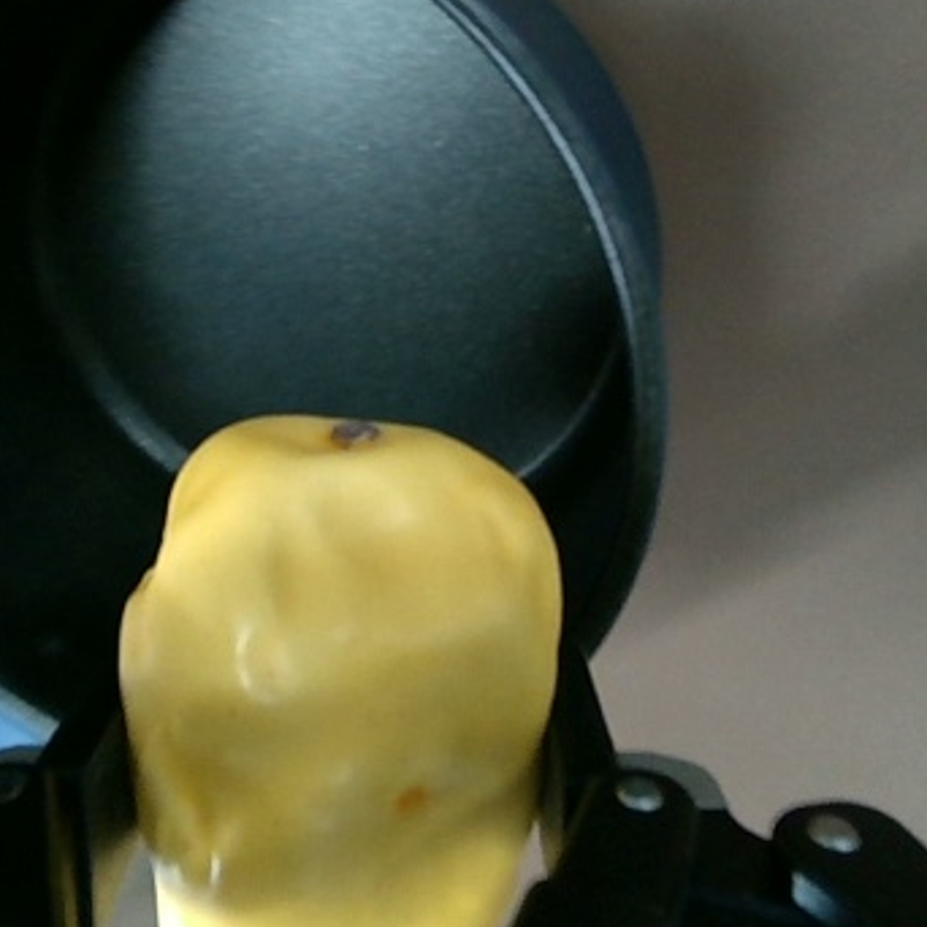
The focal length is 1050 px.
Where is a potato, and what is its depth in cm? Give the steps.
Location: (334, 673)
Edges: (120, 688), (554, 688)
Span in the image = 554 - 120 = 434 px
Physical span: about 5.1 cm
Distance from the camera = focal length * physical span / span in the image = 1050 * 5.1 / 434 = 12.3 cm
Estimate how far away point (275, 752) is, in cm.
11.5
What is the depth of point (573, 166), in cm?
14.0
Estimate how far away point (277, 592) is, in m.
0.12
